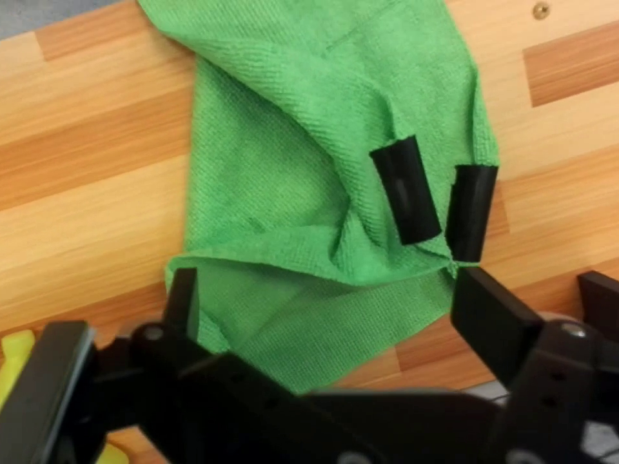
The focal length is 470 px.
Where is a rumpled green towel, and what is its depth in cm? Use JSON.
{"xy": [281, 167], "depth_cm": 24.4}
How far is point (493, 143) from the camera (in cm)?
24.3
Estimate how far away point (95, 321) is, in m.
0.258
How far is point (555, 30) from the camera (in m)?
0.238
